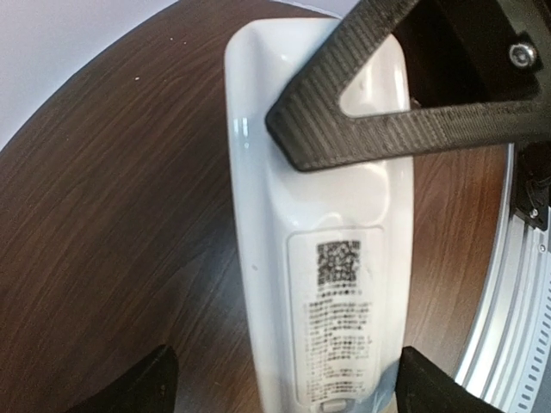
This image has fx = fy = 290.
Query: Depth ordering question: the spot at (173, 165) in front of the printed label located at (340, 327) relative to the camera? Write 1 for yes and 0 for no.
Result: 0
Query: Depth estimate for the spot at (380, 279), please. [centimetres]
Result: 6.9 cm.
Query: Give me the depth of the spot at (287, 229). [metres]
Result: 0.067 m.
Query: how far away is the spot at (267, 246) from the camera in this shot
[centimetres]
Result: 7.0 cm.
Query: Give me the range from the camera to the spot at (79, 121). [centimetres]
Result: 34.1 cm.
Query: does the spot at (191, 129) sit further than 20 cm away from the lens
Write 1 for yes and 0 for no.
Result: 1
